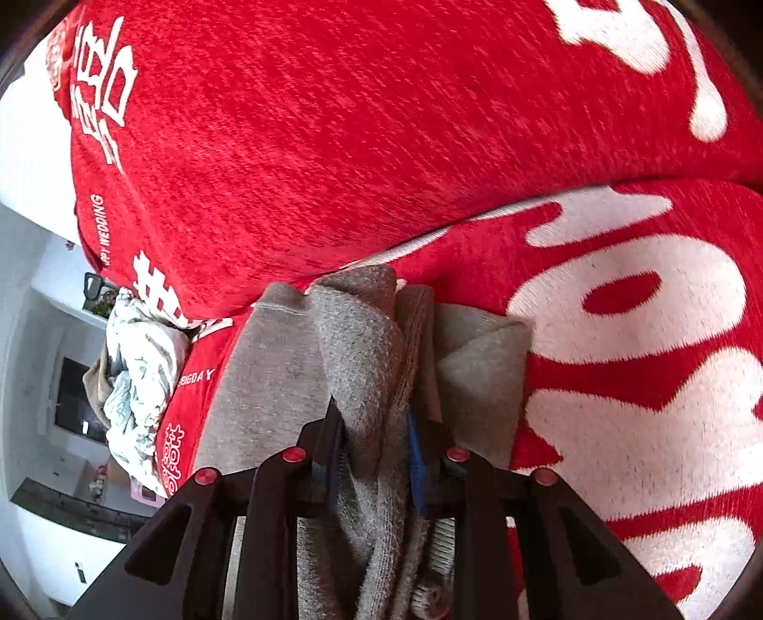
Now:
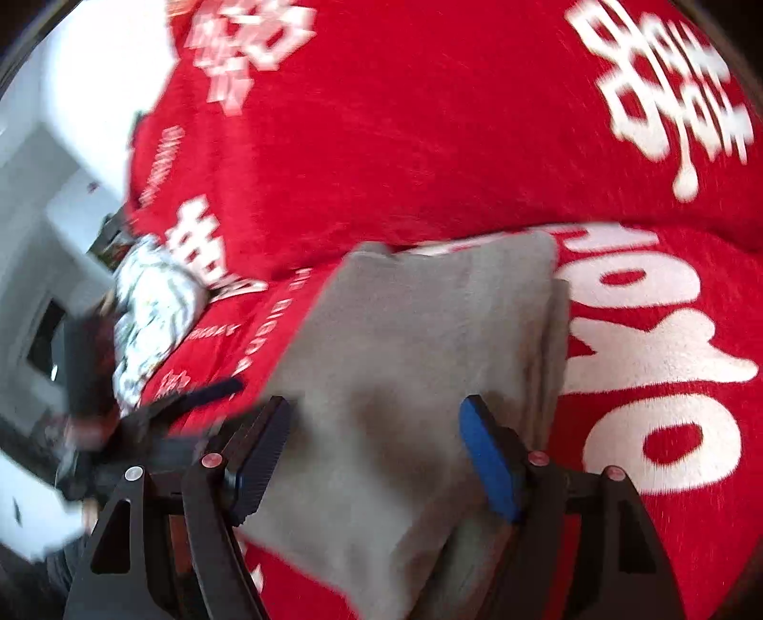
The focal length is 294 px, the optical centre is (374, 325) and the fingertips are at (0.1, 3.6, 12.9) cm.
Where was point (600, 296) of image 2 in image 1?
[586, 340]
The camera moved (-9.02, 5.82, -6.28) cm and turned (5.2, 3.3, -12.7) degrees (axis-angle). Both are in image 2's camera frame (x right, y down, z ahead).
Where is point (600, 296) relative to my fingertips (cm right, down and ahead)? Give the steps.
Same point in image 1: (586, 340)
Lens distortion: too large to triangulate
Depth ≈ 17.5 cm
Right of the camera ≈ 17.3 cm
Down from the camera ≈ -2.2 cm
Offset = (right, down, depth) - fingertips = (17.3, -2.2, 17.5) - (0.1, 3.6, 12.9) = (17.2, -5.8, 4.6) cm
Is that point where the fingertips would close? no
